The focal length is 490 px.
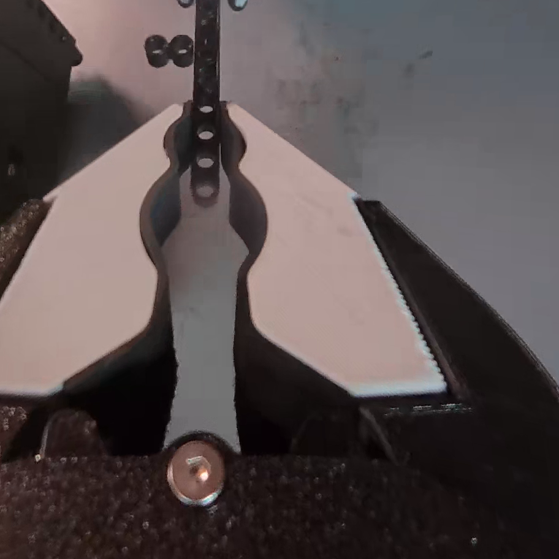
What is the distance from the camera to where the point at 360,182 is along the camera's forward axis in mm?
166

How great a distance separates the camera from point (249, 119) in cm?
11.7

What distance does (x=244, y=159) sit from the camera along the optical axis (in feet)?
0.35

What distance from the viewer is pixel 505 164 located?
6.39 inches

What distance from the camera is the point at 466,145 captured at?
6.44 inches

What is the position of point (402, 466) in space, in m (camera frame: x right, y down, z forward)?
(0.013, 0.020, 0.066)

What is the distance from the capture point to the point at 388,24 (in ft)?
0.54

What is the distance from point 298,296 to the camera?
0.08 metres

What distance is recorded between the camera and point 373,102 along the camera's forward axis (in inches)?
6.54

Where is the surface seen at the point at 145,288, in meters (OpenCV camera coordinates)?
(-0.021, 0.001, 0.079)

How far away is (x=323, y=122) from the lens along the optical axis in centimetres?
16.8

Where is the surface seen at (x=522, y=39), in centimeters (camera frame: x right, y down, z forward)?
(8.0, -8.1, 16.2)
